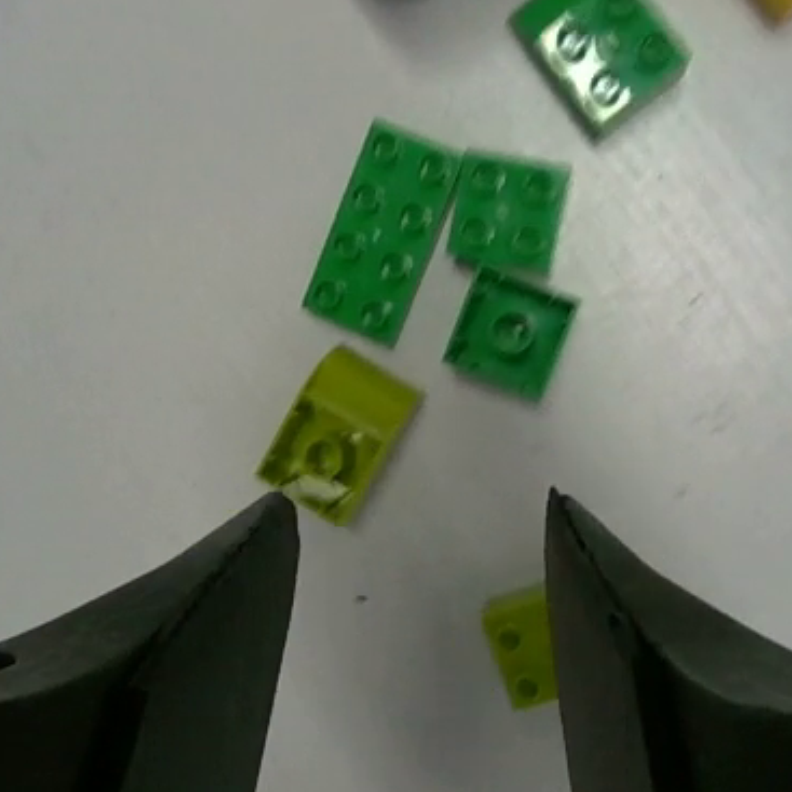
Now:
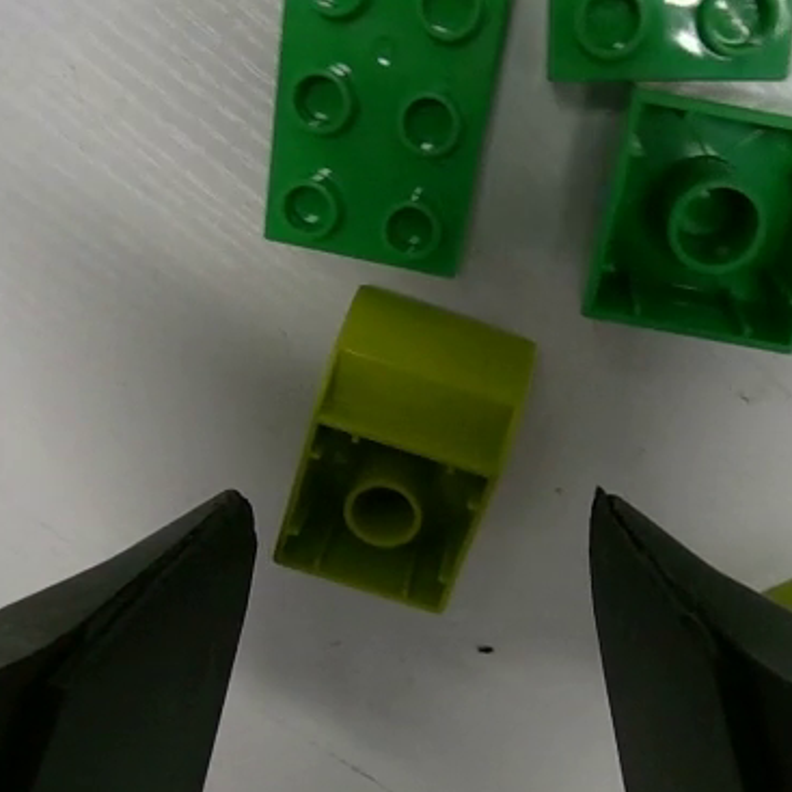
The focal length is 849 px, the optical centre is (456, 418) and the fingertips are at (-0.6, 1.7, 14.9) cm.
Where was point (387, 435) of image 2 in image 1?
[335, 407]
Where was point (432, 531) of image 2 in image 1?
[346, 471]
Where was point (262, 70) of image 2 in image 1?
[322, 231]
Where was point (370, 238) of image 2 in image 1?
[351, 313]
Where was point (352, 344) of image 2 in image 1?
[328, 363]
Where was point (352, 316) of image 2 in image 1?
[332, 350]
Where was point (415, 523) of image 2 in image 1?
[338, 465]
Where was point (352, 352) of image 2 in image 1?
[327, 365]
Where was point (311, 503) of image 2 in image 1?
[286, 441]
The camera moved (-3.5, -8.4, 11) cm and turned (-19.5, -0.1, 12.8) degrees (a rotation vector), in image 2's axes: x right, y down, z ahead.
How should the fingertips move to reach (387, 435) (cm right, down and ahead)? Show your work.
Match in image 1: (335, 407)
Lens distortion: small
With the camera's turn undone = (335, 407) rotated by (19.5, 0.1, -12.8) degrees = (296, 137)
Shift in y = 137 − 435 = -298 px
Pixels from centre = 137 − 418 = -281 px
Depth = (focal length × move down − pixels from centre × move ahead) ÷ shift = (849 × (-8.4) − (-281) × 11) ÷ (-298) = (-7131.6 − (-3091)) ÷ (-298) = -4040.6 ÷ (-298) = 13.6 cm
Right of the camera = (x − centre x) × depth ÷ focal length = (387 − 456) × 13.6 ÷ 849 = -1.1 cm
Down from the camera = (y − centre y) × depth ÷ focal length = (435 − 418) × 13.6 ÷ 849 = 0.3 cm
From the fingertips = (right, down, depth) − fingertips = (-1.1, 0.3, 13.6) − (-0.6, 1.7, 14.9) = (-0.5, -1.4, -1.3) cm
Between the fingers? no
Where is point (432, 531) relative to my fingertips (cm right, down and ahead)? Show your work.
Match in image 1: (346, 471)
Lens distortion: small
With the camera's turn undone = (346, 471) rotated by (19.5, 0.1, -12.8) degrees = (326, 203)
Shift in y = 203 − 531 = -328 px
Pixels from centre = 203 − 418 = -215 px
Depth = (focal length × move down − pixels from centre × move ahead) ÷ shift = (849 × (-8.4) − (-215) × 11) ÷ (-328) = (-7131.6 − (-2365)) ÷ (-328) = -4766.6 ÷ (-328) = 14.5 cm
Right of the camera = (x − centre x) × depth ÷ focal length = (432 − 456) × 14.5 ÷ 849 = -0.4 cm
Down from the camera = (y − centre y) × depth ÷ focal length = (531 − 418) × 14.5 ÷ 849 = 1.9 cm
From the fingertips = (right, down, depth) − fingertips = (-0.4, 1.9, 14.5) − (-0.6, 1.7, 14.9) = (0.2, 0.2, -0.4) cm
Between the fingers? yes
